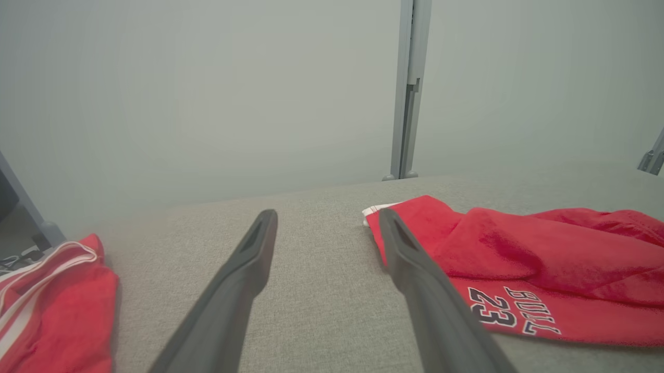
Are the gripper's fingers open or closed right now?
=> They're open, with a clear gap between the two tips.
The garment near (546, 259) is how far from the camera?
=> Somewhere near 20.3 cm.
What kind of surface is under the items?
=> A flat, greyish-beige surface with a fine, fabric-like texture.
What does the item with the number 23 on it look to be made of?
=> It looks like soft red fabric.
